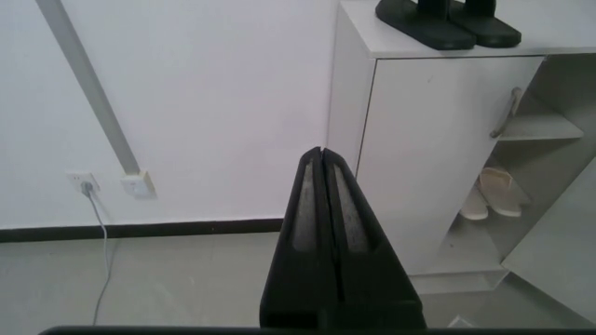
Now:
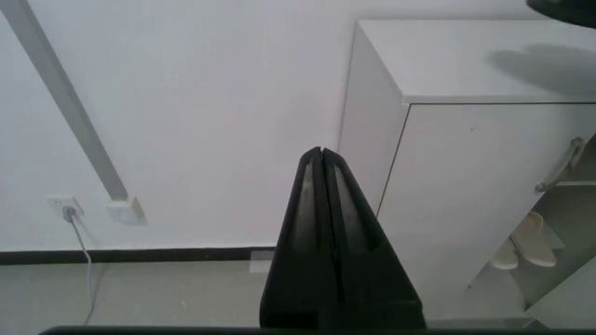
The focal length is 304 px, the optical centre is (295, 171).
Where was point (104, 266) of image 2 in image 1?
[118, 241]
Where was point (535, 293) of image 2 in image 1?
[508, 246]
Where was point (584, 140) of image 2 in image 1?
[522, 89]
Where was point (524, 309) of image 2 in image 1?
[500, 262]
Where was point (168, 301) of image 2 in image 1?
[178, 269]
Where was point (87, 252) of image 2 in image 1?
[104, 227]
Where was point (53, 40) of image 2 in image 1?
[78, 26]
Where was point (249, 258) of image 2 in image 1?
[253, 230]
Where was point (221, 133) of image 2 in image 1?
[224, 108]
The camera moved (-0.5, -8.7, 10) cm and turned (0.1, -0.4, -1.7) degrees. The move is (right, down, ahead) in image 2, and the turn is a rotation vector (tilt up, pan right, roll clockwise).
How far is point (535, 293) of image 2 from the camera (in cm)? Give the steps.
Same point in image 1: (508, 246)
Lens distortion: too large to triangulate
Depth by eye ≈ 83.9 cm
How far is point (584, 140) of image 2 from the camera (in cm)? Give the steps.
Same point in image 1: (522, 89)
Lens distortion: too large to triangulate
Depth by eye ≈ 42.9 cm
